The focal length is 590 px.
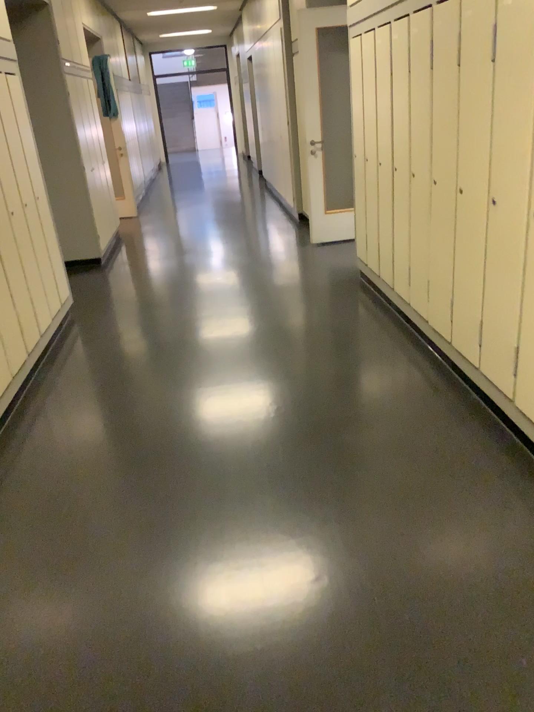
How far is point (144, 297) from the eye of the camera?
4910 mm

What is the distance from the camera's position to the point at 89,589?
6.47 feet

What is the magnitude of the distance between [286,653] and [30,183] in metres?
3.25

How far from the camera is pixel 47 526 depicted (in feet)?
7.60

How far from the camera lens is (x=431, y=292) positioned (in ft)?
10.7

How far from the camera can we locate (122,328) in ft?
14.1

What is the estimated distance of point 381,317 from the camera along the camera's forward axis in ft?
13.2

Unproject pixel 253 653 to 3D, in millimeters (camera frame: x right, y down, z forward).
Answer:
(-36, 875, 1698)

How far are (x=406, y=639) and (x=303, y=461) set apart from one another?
0.96m

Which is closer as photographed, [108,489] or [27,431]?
[108,489]

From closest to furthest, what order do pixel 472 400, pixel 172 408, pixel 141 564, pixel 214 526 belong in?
pixel 141 564
pixel 214 526
pixel 472 400
pixel 172 408

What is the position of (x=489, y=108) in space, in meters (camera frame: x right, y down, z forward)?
(0.87, -0.93, 2.31)

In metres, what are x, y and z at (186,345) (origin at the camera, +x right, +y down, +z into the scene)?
(-0.52, -0.02, 3.88)

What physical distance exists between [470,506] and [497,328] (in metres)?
0.77

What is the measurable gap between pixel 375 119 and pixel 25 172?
2273mm

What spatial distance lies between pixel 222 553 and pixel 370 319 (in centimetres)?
229

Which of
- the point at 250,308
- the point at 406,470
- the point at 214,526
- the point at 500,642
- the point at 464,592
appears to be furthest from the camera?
the point at 250,308

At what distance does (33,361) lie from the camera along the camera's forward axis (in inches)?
143

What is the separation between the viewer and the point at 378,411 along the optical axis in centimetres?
287

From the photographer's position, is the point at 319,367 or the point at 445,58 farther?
the point at 319,367

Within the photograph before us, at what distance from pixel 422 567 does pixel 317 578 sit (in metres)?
0.35

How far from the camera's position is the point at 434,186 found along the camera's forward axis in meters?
2.99

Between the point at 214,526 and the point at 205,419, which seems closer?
the point at 214,526
